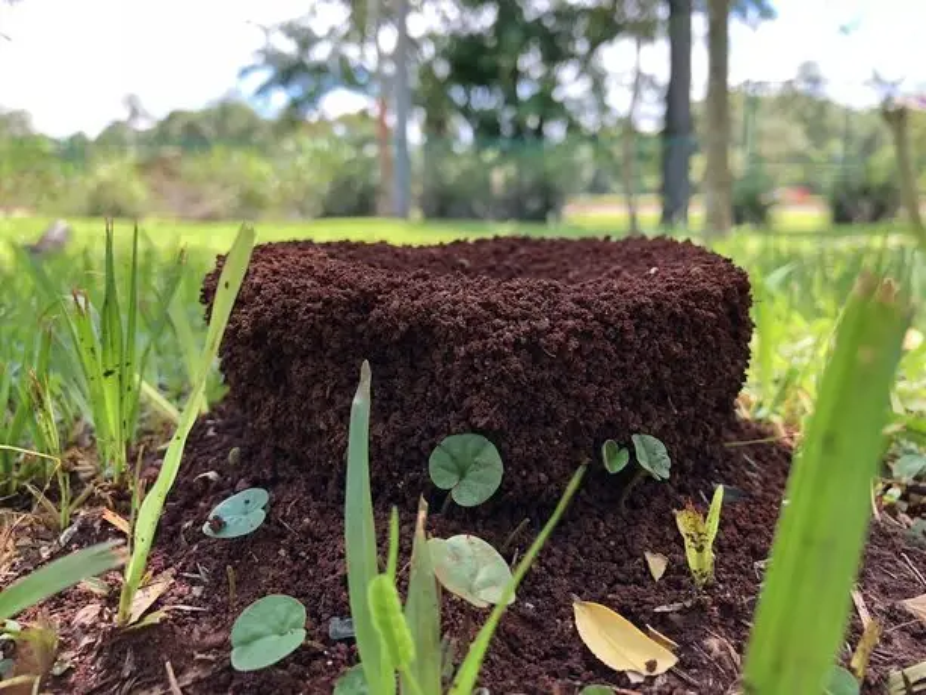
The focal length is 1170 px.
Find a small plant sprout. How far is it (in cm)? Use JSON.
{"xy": [701, 537], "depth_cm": 22.9}
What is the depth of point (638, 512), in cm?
25.0
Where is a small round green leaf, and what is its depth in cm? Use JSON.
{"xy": [470, 568], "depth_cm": 21.0}
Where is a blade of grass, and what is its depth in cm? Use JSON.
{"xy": [188, 417], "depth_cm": 22.2}
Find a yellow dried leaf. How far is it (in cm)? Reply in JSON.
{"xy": [620, 641], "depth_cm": 21.4}
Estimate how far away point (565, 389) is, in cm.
23.8
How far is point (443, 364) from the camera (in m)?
0.238
